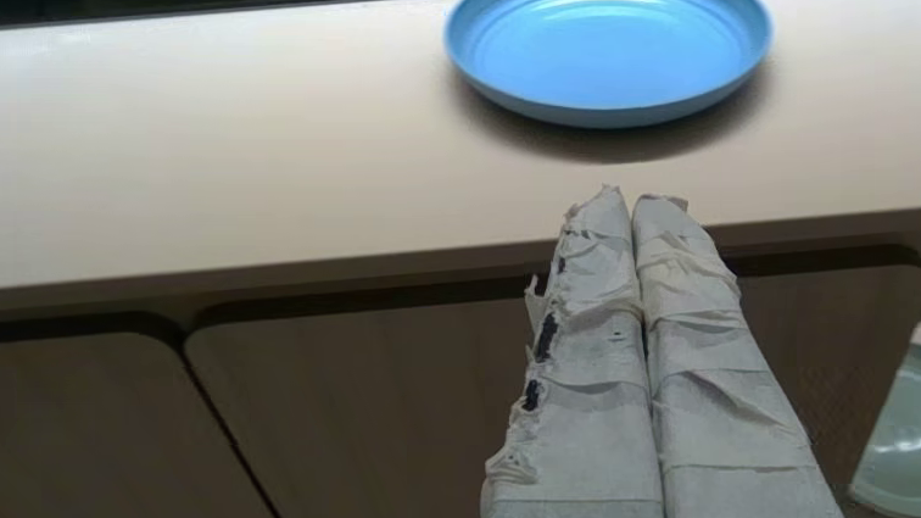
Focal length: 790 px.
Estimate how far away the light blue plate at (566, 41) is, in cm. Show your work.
Physical size: about 19.6 cm
Endpoints: (444, 41), (772, 41)
Size in pixels = 772 - 444 = 328 px
Distance from the camera = focal length * physical size / size in pixels = 790 * 19.6 / 328 = 47.2 cm
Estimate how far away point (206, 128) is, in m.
0.466
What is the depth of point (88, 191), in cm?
42.7
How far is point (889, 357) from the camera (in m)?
0.466
